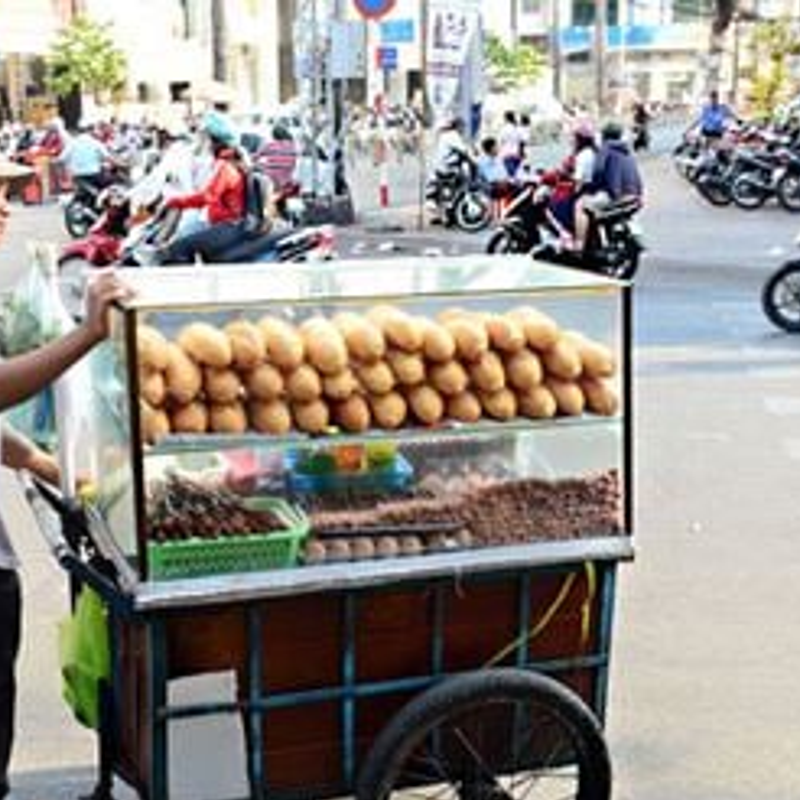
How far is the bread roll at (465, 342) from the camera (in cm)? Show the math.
Endpoints: (458, 316), (476, 360)
Physical size ≈ 9.9 cm
Size in the image = √((476 − 458)² + (360 − 316)²) = 48 px
Focal length ≈ 1480 px
Distance = focal length × physical size / size in the image = 1480 × 9.9 / 48 = 305.2 cm
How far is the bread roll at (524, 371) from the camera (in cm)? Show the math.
Endpoints: (514, 351), (531, 391)
Physical size ≈ 9.0 cm
Size in the image = √((531 − 514)² + (391 − 351)²) = 43 px
Distance = focal length × physical size / size in the image = 1480 × 9.0 / 43 = 309.8 cm
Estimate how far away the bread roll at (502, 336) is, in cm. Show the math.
Endpoints: (487, 334), (525, 334)
Physical size ≈ 7.9 cm
Size in the image = 525 − 487 = 38 px
Distance = focal length × physical size / size in the image = 1480 × 7.9 / 38 = 307.7 cm
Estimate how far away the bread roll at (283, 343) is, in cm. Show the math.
Endpoints: (270, 316), (287, 371)
Physical size ≈ 11.5 cm
Size in the image = √((287 − 270)² + (371 − 316)²) = 58 px
Distance = focal length × physical size / size in the image = 1480 × 11.5 / 58 = 293.4 cm
